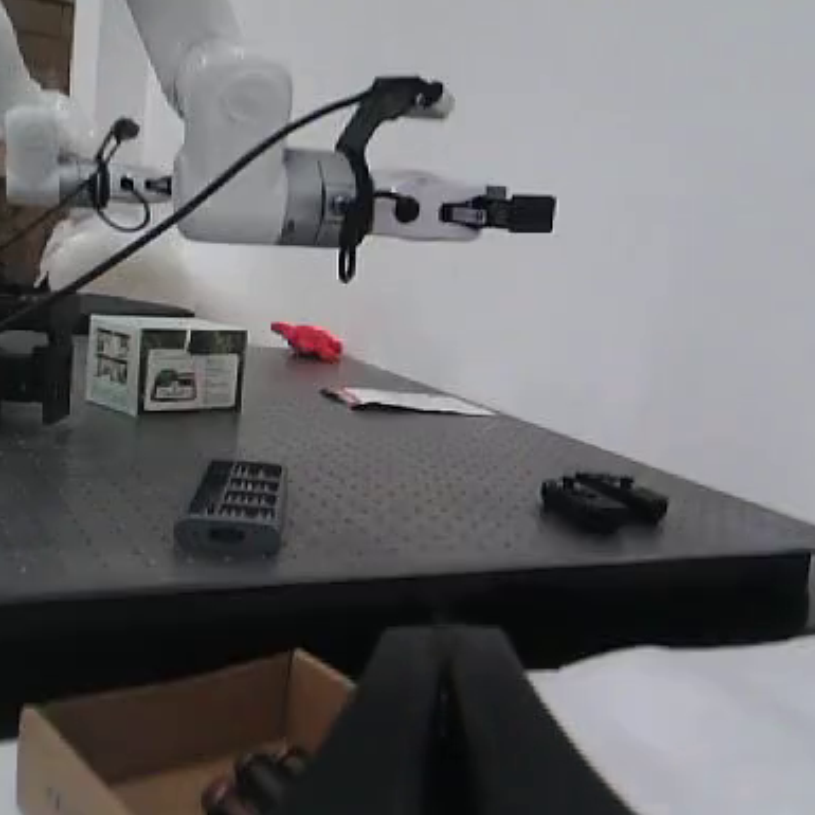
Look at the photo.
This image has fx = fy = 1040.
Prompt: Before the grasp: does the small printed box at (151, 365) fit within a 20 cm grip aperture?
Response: Yes.

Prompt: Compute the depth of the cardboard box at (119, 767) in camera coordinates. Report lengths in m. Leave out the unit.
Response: 0.491

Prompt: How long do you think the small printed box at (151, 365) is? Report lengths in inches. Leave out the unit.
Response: 6.3

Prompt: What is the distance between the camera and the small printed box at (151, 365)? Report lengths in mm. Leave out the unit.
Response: 1072

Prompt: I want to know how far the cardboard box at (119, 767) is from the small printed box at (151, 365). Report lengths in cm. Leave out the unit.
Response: 63.7

